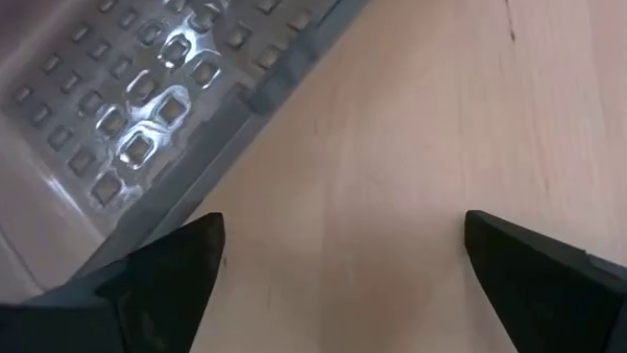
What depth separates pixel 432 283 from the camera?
106 mm

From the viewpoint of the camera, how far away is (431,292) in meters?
0.106

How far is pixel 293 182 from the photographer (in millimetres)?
120

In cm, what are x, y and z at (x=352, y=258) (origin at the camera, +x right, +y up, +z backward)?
(1.3, -2.7, -11.2)

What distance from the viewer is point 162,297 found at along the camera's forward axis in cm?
7.1

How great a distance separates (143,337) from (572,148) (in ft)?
0.426

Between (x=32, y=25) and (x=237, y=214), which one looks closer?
(x=237, y=214)

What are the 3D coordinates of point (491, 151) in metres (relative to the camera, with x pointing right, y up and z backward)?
(0.059, 0.008, -0.110)

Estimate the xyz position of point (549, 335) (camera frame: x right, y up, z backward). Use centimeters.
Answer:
(5.3, -3.6, -7.5)

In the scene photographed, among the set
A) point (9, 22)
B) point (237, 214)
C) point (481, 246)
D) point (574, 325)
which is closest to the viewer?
point (574, 325)

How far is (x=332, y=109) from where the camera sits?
0.123 metres

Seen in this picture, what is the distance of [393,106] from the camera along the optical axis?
11.9 centimetres

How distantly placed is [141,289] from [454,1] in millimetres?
134

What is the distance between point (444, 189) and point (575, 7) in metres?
0.080

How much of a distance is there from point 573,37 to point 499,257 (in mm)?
83

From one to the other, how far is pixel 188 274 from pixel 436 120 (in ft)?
0.297

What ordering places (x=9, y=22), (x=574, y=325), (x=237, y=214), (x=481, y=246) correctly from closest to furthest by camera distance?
1. (x=574, y=325)
2. (x=481, y=246)
3. (x=237, y=214)
4. (x=9, y=22)

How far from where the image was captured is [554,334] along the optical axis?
7.3 cm

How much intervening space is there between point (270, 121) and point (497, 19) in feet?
0.295

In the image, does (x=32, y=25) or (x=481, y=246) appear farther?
(x=32, y=25)

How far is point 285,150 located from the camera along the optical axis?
0.404ft

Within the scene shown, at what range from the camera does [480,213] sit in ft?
0.338
